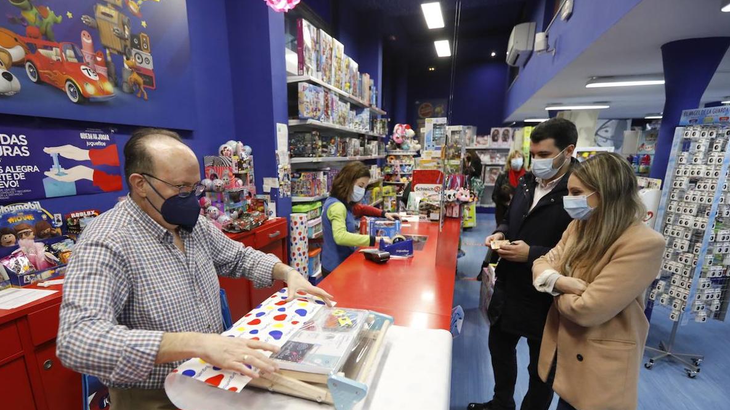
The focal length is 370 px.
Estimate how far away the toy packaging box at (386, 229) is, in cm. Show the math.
Opposite edges: (367, 227), (400, 230)
Actual size ≈ 29.8 cm
Size in pixels = √((400 − 367)² + (230 − 227)²) = 33 px
Distance from the camera = focal length × actual size / size in pixels = 370 × 29.8 / 33 = 334.1 cm
